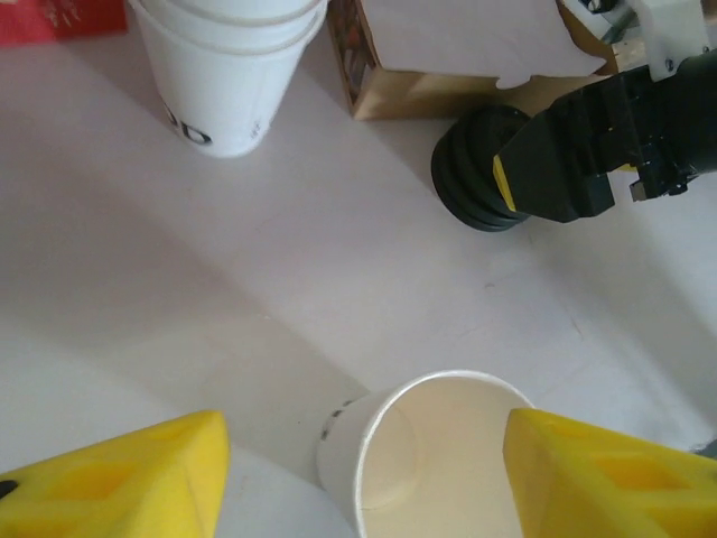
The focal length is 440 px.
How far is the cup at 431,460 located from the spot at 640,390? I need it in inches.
7.5 inches

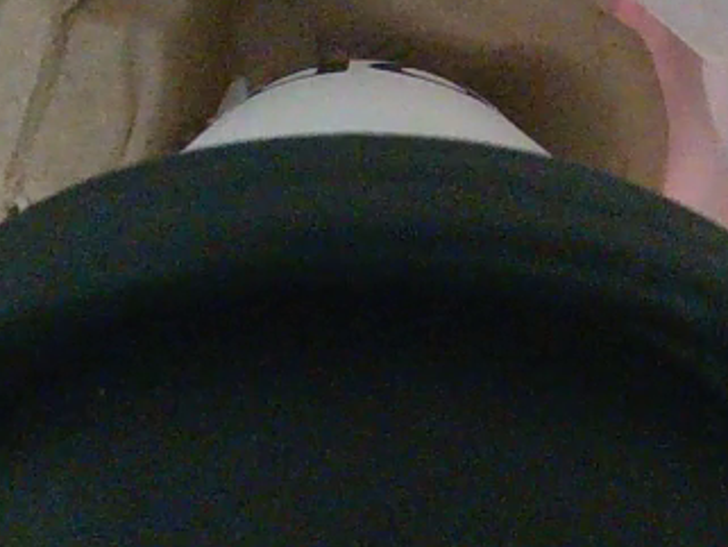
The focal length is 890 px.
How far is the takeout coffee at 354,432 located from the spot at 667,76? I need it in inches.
6.7 inches

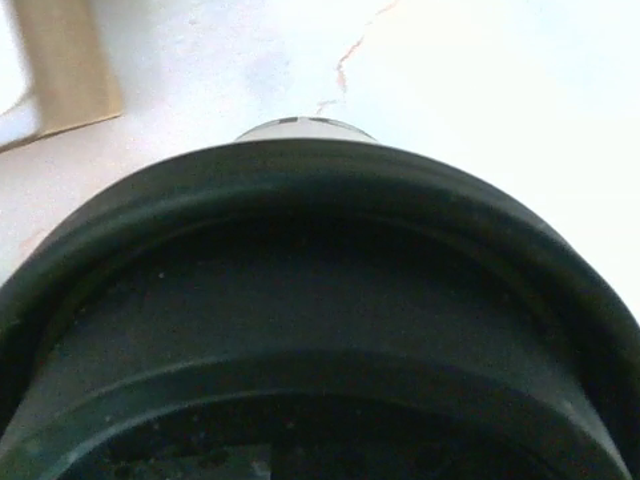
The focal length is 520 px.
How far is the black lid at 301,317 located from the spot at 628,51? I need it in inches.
7.2 inches

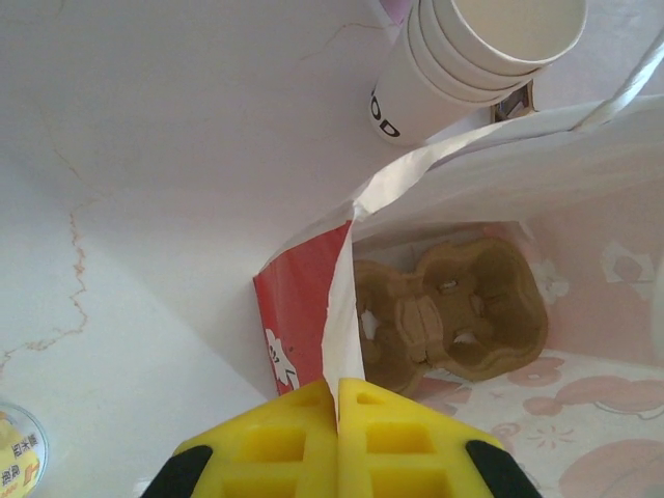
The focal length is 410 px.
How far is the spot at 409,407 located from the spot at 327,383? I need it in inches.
0.8 inches

